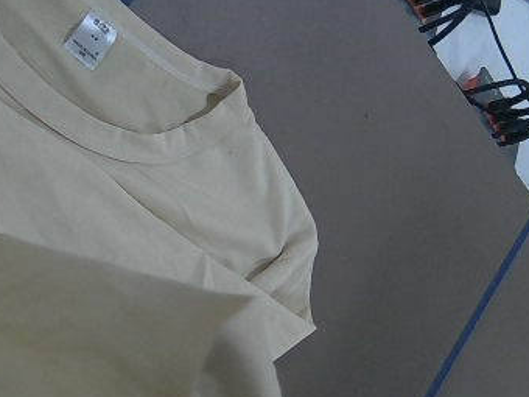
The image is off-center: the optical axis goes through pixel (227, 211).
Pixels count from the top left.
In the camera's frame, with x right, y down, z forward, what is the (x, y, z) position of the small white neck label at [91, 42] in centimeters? (-7.3, -9.1, 38.9)
